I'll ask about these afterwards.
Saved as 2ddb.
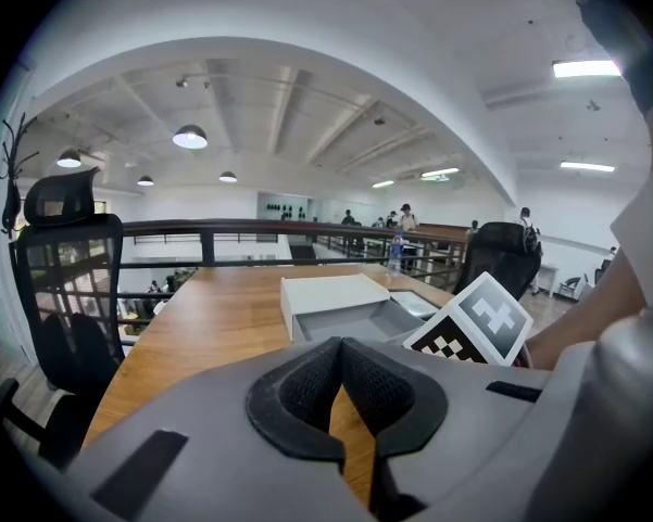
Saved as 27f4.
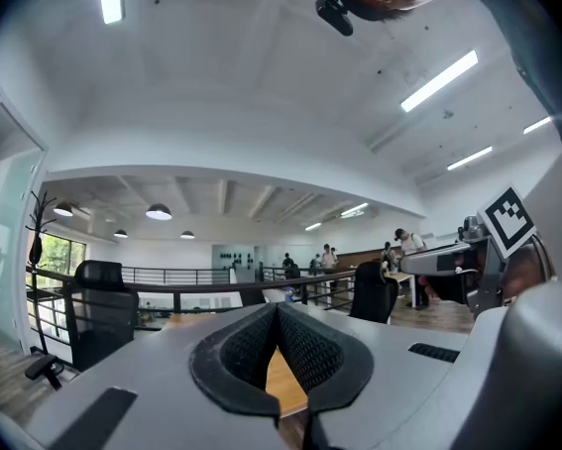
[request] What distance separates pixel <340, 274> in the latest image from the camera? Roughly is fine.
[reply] 186 centimetres
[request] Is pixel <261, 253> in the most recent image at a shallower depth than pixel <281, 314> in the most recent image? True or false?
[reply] false
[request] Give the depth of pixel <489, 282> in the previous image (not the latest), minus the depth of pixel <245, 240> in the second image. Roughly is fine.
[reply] -657 centimetres
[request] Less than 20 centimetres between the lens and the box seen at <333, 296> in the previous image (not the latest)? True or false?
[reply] false
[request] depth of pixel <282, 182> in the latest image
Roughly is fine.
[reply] 187 centimetres
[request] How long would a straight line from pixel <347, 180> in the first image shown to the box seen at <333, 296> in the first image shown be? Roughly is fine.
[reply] 677 centimetres
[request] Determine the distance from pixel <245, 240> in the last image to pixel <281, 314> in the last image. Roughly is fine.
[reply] 681 centimetres
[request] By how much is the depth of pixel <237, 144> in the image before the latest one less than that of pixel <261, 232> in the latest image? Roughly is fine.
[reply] 271 centimetres
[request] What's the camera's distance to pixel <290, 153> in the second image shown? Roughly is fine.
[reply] 200 centimetres
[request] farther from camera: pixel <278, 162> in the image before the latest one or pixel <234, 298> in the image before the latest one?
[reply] pixel <278, 162> in the image before the latest one
